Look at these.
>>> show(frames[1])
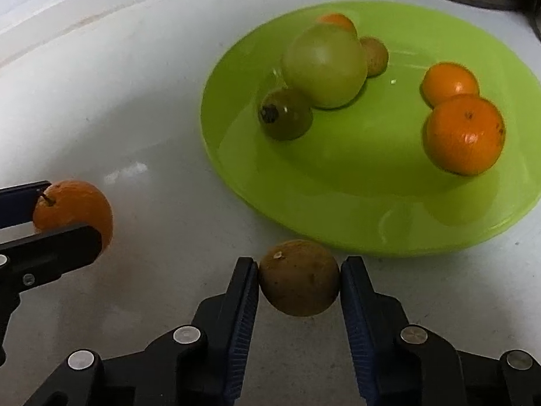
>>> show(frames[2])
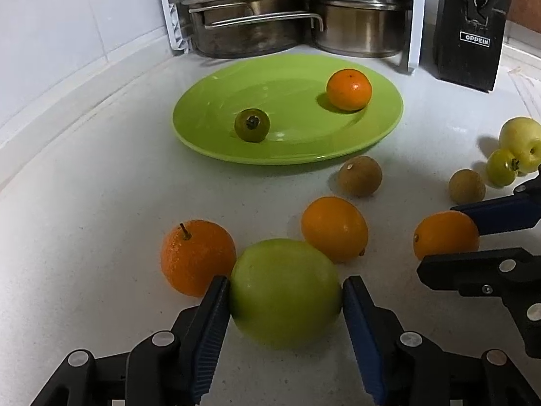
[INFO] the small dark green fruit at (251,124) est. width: 2.8 cm
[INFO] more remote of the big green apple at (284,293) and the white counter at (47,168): The white counter
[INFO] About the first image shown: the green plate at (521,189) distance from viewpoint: 15.4 cm
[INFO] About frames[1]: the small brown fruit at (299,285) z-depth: 11.0 cm
